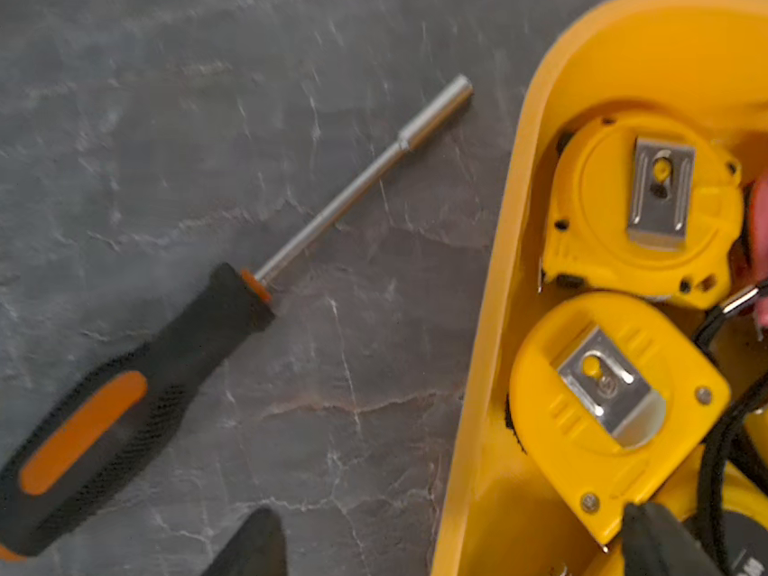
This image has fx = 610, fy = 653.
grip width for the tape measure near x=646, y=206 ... 2.4 in
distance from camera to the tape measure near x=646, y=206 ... 7.6 in
